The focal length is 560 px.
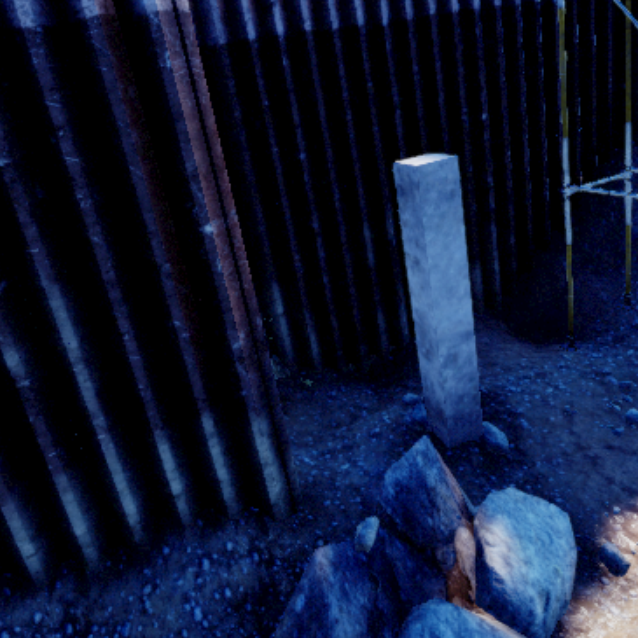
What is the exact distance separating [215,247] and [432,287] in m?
3.01

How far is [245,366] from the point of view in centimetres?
629

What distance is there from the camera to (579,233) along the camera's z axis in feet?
41.1

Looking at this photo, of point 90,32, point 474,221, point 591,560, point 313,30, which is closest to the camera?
point 90,32

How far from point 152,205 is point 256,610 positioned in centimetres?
446

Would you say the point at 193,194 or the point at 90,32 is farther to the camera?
the point at 193,194

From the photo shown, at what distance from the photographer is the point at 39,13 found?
460cm

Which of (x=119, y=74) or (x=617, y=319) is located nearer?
(x=119, y=74)

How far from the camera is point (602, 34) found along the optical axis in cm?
1138

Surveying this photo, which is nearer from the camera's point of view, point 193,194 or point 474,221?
point 193,194

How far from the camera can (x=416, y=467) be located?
5.90m

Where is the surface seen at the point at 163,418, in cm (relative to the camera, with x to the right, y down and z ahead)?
(-163, 102, 618)

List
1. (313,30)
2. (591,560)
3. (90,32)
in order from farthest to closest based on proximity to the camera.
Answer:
1. (313,30)
2. (591,560)
3. (90,32)

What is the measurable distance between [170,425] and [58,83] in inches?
140

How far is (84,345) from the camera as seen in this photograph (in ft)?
18.5

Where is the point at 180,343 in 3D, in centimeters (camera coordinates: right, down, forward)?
(-141, 22, 594)

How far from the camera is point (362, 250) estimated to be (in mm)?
10937

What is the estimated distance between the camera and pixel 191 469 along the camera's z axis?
662cm

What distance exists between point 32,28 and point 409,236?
474 centimetres

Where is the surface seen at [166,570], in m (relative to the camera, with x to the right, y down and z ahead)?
(-1.63, 2.69, 6.50)

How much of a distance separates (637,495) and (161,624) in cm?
583

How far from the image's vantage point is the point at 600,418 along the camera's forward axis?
8.60 metres

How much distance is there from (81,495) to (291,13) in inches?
308
